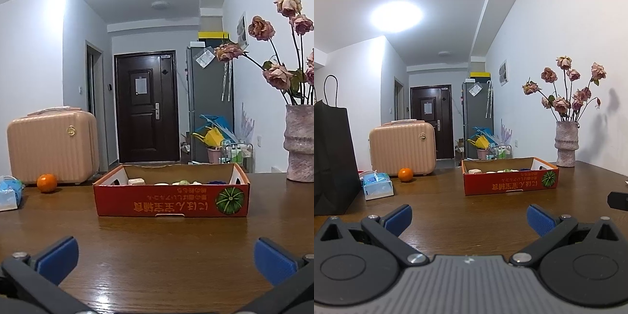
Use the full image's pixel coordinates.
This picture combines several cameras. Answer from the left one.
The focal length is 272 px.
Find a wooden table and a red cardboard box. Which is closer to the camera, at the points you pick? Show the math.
Wooden table: at (174, 251), depth ≈ 41.8 cm
Red cardboard box: at (172, 200), depth ≈ 54.3 cm
Comparison: 41.8 < 54.3
Answer: wooden table
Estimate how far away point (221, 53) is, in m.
0.651
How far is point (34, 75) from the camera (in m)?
2.777
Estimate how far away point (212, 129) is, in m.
2.957
